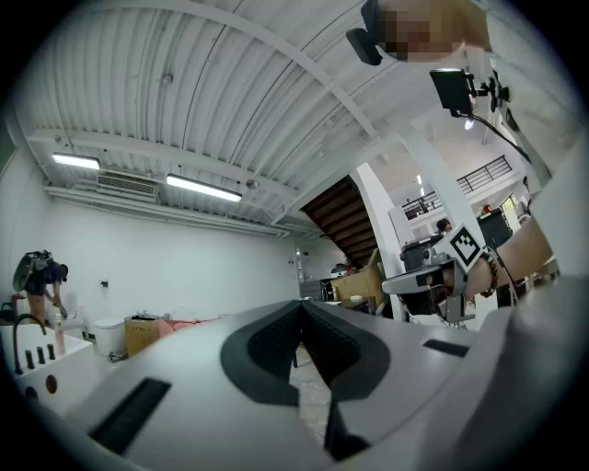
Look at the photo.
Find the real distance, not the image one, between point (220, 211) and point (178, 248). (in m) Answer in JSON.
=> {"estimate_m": 1.26}
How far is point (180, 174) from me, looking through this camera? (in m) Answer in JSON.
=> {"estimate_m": 1.83}
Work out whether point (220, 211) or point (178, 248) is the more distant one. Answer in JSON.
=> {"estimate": "point (220, 211)"}
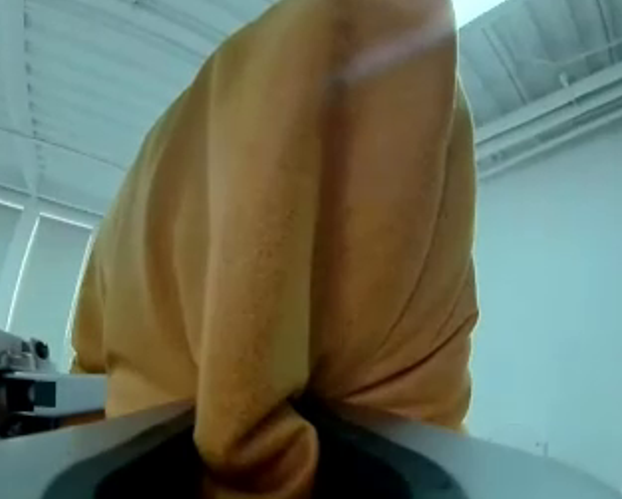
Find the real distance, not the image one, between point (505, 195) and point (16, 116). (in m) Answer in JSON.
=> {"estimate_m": 4.11}
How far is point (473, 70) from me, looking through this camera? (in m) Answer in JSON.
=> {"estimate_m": 1.75}
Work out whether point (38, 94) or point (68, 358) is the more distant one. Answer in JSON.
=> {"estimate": "point (68, 358)"}
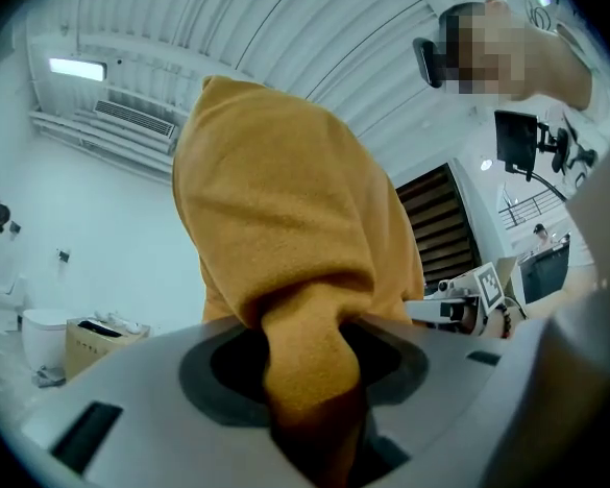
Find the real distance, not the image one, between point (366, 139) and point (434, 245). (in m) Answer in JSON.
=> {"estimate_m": 2.08}
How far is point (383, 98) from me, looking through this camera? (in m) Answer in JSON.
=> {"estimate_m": 1.12}
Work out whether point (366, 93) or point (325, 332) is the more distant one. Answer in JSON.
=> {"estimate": "point (366, 93)"}
